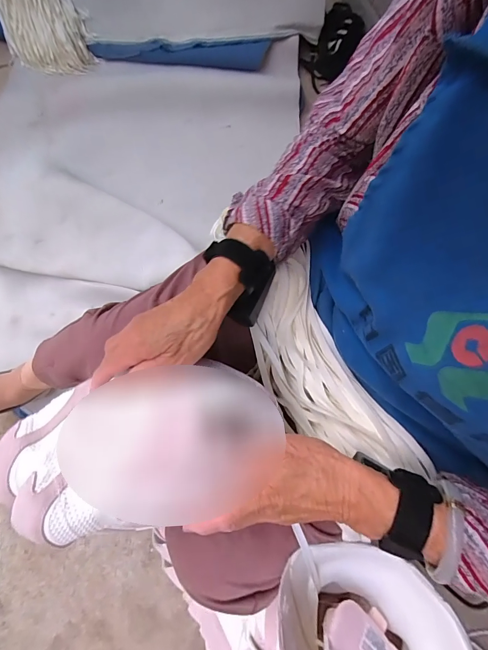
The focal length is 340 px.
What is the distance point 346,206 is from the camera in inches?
12.20

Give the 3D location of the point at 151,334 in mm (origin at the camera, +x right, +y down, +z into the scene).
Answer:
(-82, 6, 289)

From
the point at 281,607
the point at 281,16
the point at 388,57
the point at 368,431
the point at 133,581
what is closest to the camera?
the point at 388,57

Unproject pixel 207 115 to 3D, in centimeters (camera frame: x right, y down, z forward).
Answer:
(-10.1, -56.3, 85.6)

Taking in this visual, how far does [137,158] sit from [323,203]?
0.728m

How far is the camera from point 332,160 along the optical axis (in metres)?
0.308

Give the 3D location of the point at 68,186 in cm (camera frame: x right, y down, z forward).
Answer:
(-41.1, -32.6, 72.6)

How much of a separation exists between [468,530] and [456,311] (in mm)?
147

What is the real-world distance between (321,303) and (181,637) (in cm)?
70.0

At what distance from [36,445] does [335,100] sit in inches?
16.21

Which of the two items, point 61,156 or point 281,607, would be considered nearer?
point 281,607

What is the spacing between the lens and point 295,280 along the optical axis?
38.6cm

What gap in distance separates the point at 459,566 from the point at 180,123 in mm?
963

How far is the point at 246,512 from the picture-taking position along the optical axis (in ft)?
0.987

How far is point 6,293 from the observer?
707 mm

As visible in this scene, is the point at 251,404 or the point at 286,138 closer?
the point at 251,404

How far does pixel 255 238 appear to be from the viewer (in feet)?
0.996

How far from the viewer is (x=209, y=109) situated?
857 millimetres

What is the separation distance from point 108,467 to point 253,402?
5.58 inches

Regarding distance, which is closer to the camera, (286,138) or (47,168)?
(47,168)

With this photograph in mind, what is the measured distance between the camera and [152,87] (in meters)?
0.852

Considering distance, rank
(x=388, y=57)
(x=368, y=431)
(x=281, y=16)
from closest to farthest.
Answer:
1. (x=388, y=57)
2. (x=368, y=431)
3. (x=281, y=16)

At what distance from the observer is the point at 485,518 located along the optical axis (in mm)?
267
